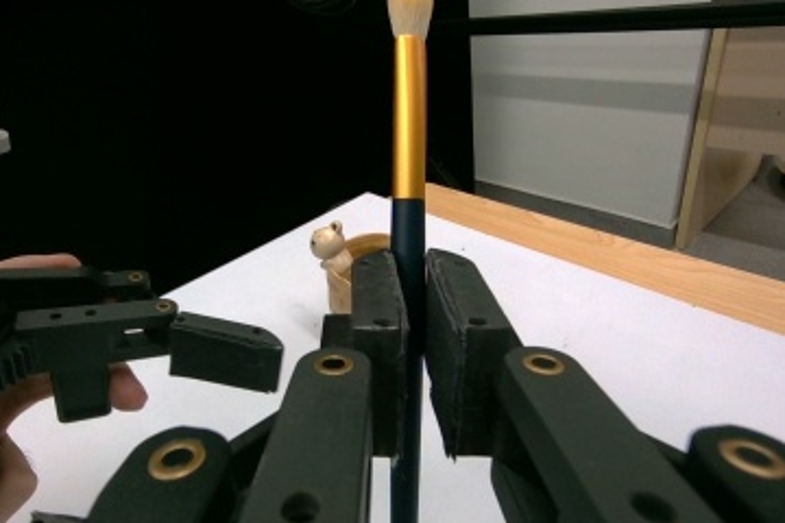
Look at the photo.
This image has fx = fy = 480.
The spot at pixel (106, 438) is 0.00 m above the work surface.
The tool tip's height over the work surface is 0.19 m.
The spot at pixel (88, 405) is 0.14 m above the work surface.
